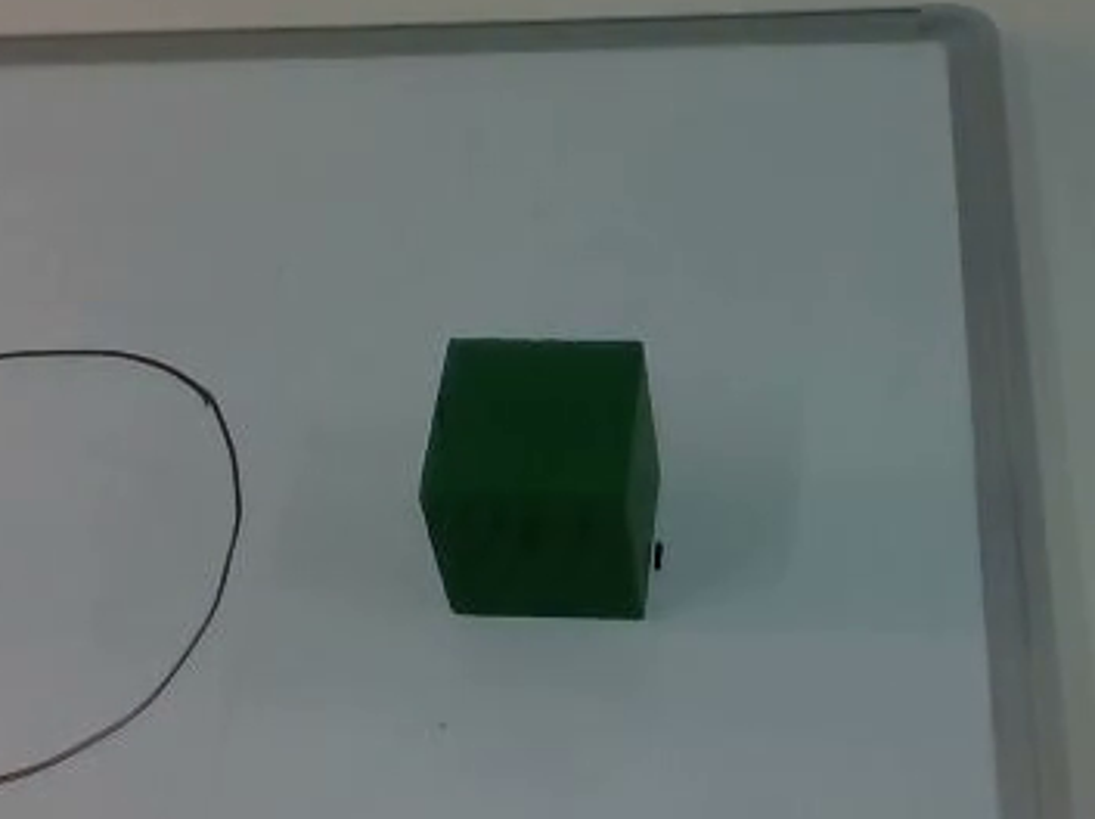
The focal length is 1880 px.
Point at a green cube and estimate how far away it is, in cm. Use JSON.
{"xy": [541, 476], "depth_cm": 43.2}
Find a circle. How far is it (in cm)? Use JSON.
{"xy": [227, 522], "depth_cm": 49.6}
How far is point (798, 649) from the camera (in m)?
0.457
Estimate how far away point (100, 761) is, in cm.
45.1
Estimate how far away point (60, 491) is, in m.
0.508
